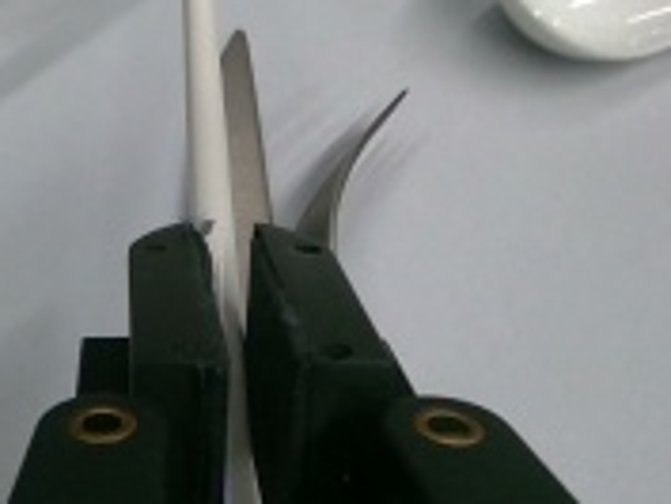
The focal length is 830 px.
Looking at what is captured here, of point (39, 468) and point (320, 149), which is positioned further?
point (320, 149)

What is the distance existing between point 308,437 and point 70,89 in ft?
0.46

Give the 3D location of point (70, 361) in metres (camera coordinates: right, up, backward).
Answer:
(-0.053, -0.022, -0.159)

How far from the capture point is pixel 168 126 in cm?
19.4

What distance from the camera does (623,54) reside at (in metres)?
0.23

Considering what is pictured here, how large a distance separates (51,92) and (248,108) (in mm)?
48

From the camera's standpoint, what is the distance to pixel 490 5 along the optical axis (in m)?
0.24

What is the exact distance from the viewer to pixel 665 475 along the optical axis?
18.4 cm

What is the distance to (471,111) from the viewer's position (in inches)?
8.68

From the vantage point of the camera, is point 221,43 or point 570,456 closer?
point 570,456

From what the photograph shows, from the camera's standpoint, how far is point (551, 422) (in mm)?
182

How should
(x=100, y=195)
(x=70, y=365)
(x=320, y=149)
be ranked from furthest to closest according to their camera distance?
1. (x=320, y=149)
2. (x=100, y=195)
3. (x=70, y=365)

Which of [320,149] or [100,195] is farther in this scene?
[320,149]

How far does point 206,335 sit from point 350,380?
0.047 ft

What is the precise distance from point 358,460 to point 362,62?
0.16 metres

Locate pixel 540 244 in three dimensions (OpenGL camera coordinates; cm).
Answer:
(4.6, 0.2, -20.5)

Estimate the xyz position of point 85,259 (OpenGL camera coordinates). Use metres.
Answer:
(-0.054, -0.002, -0.171)

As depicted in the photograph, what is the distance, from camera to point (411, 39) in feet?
0.75

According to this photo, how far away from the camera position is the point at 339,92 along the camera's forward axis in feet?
0.70

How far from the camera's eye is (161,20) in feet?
0.69

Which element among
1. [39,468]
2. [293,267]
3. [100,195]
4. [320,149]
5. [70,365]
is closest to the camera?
[39,468]

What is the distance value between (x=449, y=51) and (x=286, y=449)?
0.552 ft
